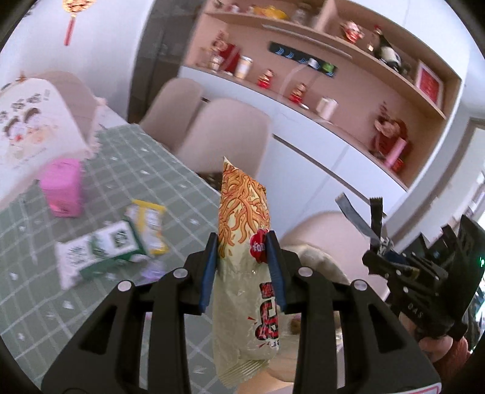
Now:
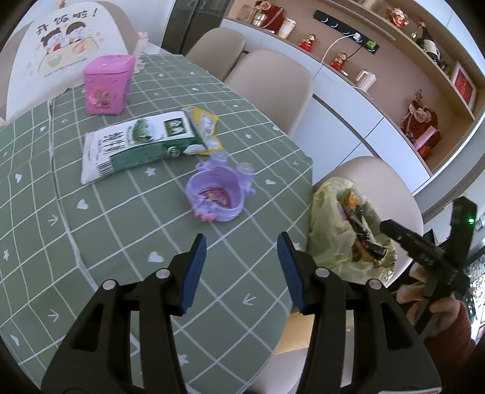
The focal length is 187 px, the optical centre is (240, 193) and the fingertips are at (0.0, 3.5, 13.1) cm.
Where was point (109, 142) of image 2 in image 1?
[73, 255]
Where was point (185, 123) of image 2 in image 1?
[128, 235]
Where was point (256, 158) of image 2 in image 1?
[200, 246]
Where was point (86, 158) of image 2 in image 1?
[60, 267]
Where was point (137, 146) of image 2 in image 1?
[94, 262]
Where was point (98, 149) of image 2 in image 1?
[67, 262]
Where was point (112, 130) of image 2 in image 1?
[74, 244]
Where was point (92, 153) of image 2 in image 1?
[63, 265]
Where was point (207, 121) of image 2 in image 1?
[152, 217]
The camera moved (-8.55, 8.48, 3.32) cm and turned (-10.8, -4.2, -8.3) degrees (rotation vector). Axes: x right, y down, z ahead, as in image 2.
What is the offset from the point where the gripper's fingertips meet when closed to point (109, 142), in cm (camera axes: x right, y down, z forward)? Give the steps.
Same point in image 1: (73, 255)
Lens distortion: too large to triangulate
Estimated depth ~ 18.1 cm
Right of the camera ~ -16.1 cm
Down from the camera ~ -6.2 cm
From the fingertips = (right, down, depth) - fingertips = (-16.1, -6.2, 18.1) - (0.0, 3.5, 13.1) = (-16.1, -9.7, 5.0) cm
If I closed now, would that point be between the fingertips? no
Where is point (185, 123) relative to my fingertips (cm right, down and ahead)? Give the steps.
Same point in image 1: (128, 235)
Lens distortion: too large to triangulate
Estimated depth ~ 23.0 cm
Right of the camera ~ -7.5 cm
Down from the camera ~ -9.4 cm
From the fingertips = (right, down, depth) - fingertips = (-7.5, -9.4, 23.0) - (0.0, 3.5, 13.1) = (-7.5, -12.9, 9.9) cm
If I closed now, would that point be between the fingertips? no
